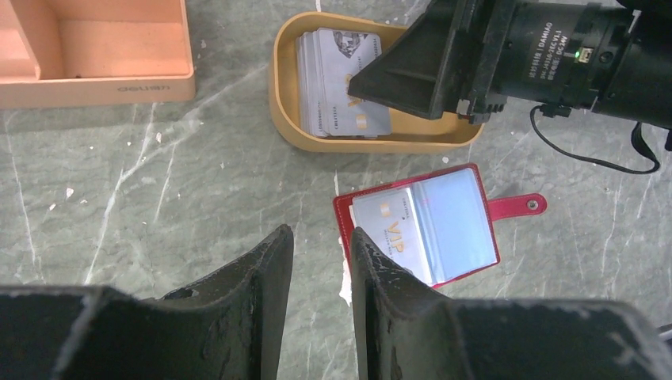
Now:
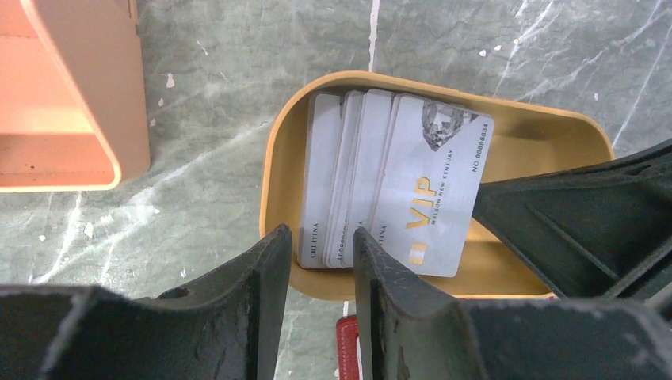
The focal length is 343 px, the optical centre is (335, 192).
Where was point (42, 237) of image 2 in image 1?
[129, 143]
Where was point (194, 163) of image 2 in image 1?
[222, 92]
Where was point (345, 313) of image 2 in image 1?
[337, 193]
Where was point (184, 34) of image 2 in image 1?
[209, 18]
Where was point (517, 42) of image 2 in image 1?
[406, 15]
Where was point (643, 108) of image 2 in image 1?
hidden
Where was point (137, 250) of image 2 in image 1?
[190, 150]
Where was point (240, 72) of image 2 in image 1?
[244, 37]
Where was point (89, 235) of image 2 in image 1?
[159, 141]
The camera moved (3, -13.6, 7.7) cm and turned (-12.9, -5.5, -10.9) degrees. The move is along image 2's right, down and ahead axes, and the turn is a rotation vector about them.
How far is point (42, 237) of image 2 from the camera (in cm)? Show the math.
Same point in image 1: (129, 143)
Lens distortion: small
With the camera's turn undone = (129, 143) rotated by (12.9, 5.5, 10.9) degrees = (179, 28)
Shift in y = 28 − 237 = -209 px
Pixels from centre = 28 − 192 = -164 px
Depth = (focal length × move down − pixels from centre × move ahead) / shift = (343 × (-13.6) − (-164) × 7.7) / (-209) = (-4664.8 − (-1262.8)) / (-209) = -3402 / (-209) = 16.3 cm
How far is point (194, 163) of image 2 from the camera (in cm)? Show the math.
Same point in image 1: (222, 92)
Lens distortion: small
With the camera's turn undone = (222, 92) rotated by (12.9, 5.5, 10.9) degrees = (278, -14)
Shift in y = -14 − 163 = -177 px
Pixels from centre = -14 − 192 = -206 px
Depth = (focal length × move down − pixels from centre × move ahead) / shift = (343 × (-13.6) − (-206) × 7.7) / (-177) = (-4664.8 − (-1586.2)) / (-177) = -3078.6 / (-177) = 17.4 cm
